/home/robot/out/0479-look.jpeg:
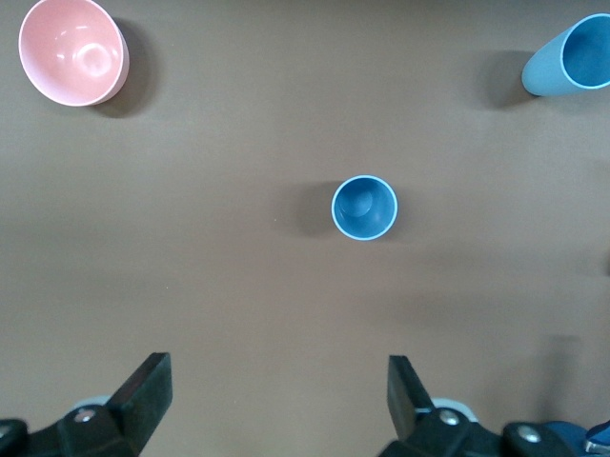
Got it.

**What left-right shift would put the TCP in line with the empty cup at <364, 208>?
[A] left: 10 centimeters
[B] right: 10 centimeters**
[B]

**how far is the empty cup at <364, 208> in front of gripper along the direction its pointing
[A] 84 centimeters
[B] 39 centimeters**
[B]

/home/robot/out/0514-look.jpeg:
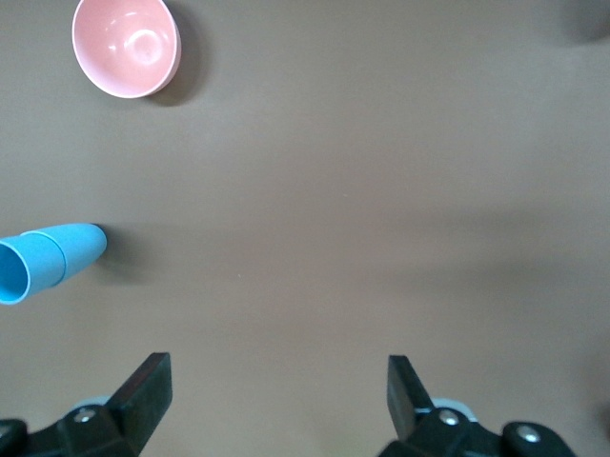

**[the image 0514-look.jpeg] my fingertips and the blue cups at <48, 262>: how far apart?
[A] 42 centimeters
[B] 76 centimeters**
[A]

